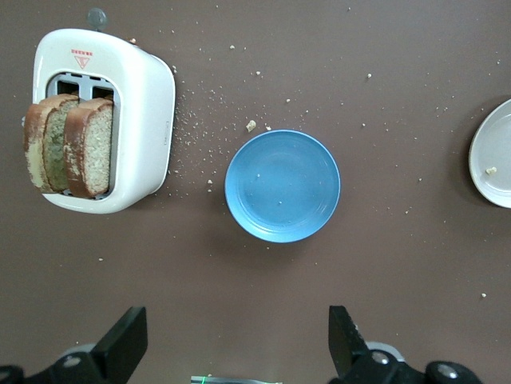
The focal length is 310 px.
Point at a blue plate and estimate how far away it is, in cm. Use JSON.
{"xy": [283, 179], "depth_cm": 54.5}
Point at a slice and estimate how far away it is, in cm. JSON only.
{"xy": [88, 131], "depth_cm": 31.4}
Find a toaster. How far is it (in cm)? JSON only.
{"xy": [91, 64], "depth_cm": 35.4}
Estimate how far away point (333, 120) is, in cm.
52.7
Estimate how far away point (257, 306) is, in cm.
61.1
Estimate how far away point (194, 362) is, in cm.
64.2
